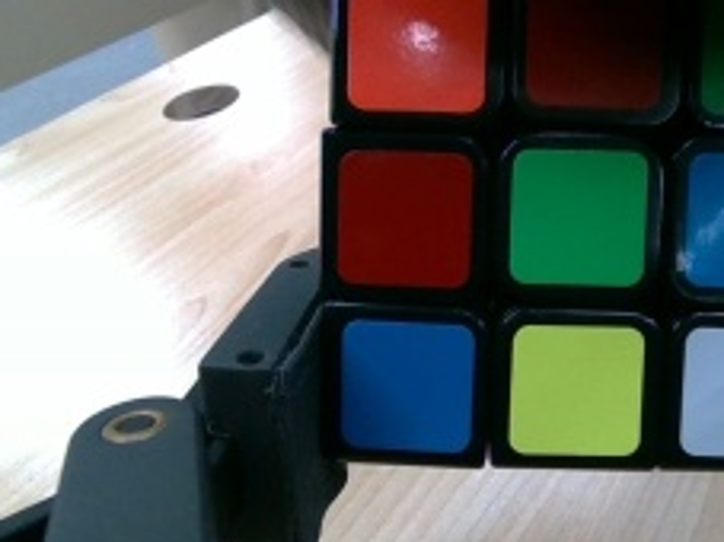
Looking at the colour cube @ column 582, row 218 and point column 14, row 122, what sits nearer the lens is the colour cube @ column 582, row 218.
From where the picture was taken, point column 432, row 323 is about 8.3 cm away.
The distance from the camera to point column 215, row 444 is 7.7 cm.
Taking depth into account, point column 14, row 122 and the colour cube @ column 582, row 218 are 171.1 cm apart.
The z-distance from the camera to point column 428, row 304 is 8.4 cm.
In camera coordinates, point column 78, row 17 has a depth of 161.3 cm.
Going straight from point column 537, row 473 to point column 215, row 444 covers 14.9 cm.
